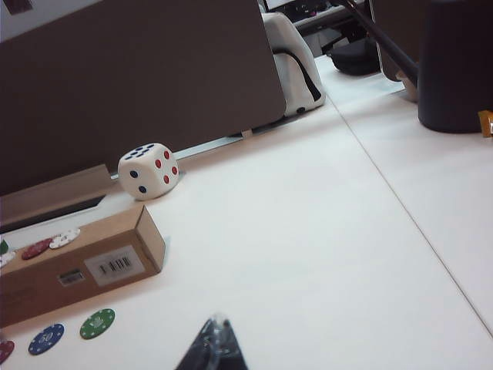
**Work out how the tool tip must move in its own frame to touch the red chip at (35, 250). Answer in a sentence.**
Move 263 mm to the left, 215 mm down and 260 mm forward.

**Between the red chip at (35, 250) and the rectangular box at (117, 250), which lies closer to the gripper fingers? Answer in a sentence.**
Relative to the fingertips, the closer of the red chip at (35, 250) and the rectangular box is the rectangular box.

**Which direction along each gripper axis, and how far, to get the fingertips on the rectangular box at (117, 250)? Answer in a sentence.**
It's 151 mm to the left, 198 mm down and 242 mm forward.

